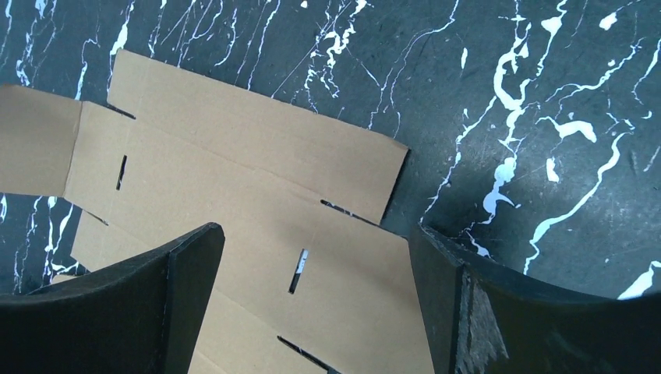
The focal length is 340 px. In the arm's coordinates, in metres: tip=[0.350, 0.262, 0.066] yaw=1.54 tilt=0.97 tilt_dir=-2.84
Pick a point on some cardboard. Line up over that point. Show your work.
Cardboard: at (235, 160)
Spot straight below the gripper: (353, 223)
Offset right in the picture: about -0.083 m
Offset up in the picture: about 0.039 m
Picture right, in the arm's axes = (cos(yaw), sin(yaw)) = (cos(1.54), sin(1.54)) = (0.031, 1.000)
Picture up, in the arm's axes = (-sin(yaw), cos(yaw)) = (-1.000, 0.031)
Move = offset right * picture right + offset up * picture up = -0.083 * (0.031, 1.000) + 0.039 * (-1.000, 0.031) = (-0.042, -0.082) m
Target = tip + move = (0.350, 0.262) + (-0.042, -0.082) = (0.308, 0.180) m
Length of the move = sqrt((-0.042)^2 + (-0.082)^2) = 0.092 m
Already lined up (within 0.02 m)? 0.092 >= 0.02, so no
